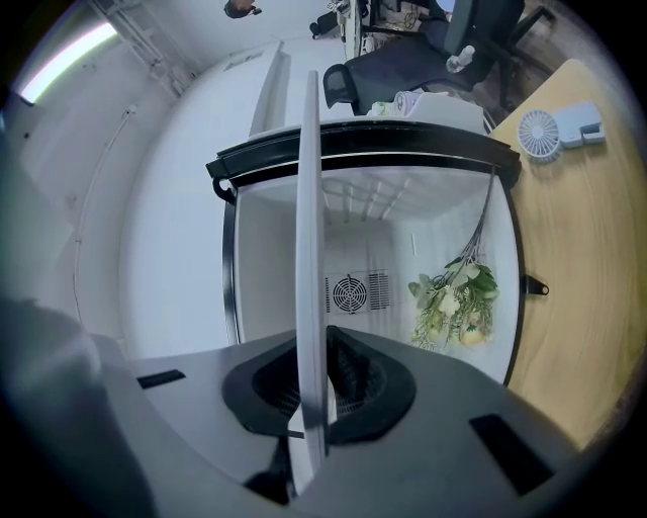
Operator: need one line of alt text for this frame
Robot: A robot gripper's fisheye view over an open white container in an indoor workspace.
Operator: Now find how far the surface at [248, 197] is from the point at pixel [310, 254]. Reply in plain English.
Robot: Straight-line distance, the point at pixel [310, 254] to the surface at [248, 197]: 7 in.
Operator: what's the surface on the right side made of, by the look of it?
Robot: Light wood
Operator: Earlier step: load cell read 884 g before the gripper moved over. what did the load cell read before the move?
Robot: The load cell read 884 g.
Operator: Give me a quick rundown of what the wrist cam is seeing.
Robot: Fisheye view looking down into a white open container with a black rim, with a bunch of greenery and pale flowers inside on the right. A wooden tabletop with a small light-coloured fan is to the right, and a dark office chair is in the background. The gripper fills the bottom of the frame, and a thin pale upright panel crosses the middle of the view.
